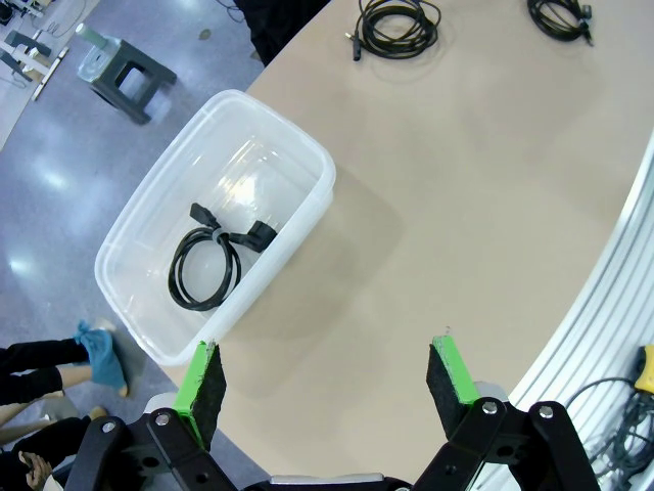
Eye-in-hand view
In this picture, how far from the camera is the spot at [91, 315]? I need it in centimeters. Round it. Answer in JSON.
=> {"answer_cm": 165}
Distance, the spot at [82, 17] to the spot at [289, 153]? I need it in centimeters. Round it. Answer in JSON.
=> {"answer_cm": 310}
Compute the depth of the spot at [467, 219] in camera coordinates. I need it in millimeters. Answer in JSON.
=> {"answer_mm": 471}
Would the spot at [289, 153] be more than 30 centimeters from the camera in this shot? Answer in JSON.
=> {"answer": true}
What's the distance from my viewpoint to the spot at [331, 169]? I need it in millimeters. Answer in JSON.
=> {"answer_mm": 408}
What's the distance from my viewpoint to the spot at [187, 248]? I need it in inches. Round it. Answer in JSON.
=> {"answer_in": 21}
